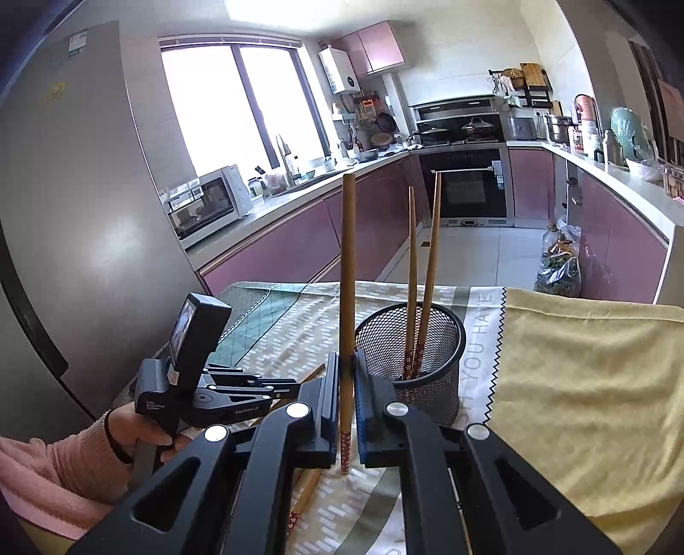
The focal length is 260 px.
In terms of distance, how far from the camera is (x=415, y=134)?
2153mm

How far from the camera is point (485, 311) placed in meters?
0.305

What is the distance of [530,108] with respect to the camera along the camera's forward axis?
1525mm

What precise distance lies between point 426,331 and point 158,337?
0.686 m

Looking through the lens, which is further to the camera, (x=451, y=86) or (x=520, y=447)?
(x=451, y=86)

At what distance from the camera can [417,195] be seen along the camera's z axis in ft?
7.549

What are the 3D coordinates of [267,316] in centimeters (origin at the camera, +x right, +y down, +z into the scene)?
(-13.7, 3.8, 46.2)

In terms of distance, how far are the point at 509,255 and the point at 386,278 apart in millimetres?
968

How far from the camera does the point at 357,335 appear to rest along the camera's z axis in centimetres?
21.0

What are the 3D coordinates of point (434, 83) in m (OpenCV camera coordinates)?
(0.942, -2.191, 1.915)

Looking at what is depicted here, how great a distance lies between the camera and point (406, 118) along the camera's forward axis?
90.22 inches

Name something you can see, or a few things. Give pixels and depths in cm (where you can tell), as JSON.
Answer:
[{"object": "tall grey refrigerator", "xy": [81, 213]}, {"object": "black built-in oven", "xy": [463, 188], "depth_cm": 204.3}, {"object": "bright window", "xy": [230, 110]}, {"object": "plain yellow cloth", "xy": [590, 384]}, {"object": "white microwave", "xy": [205, 205], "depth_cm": 93.1}]

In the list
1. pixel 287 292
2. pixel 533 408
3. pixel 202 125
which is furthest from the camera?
pixel 202 125

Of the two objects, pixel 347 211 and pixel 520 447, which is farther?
pixel 520 447

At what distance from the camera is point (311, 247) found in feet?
3.918

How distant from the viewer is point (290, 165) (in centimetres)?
164.1

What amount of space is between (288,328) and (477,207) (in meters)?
2.290

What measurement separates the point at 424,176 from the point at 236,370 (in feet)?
7.840
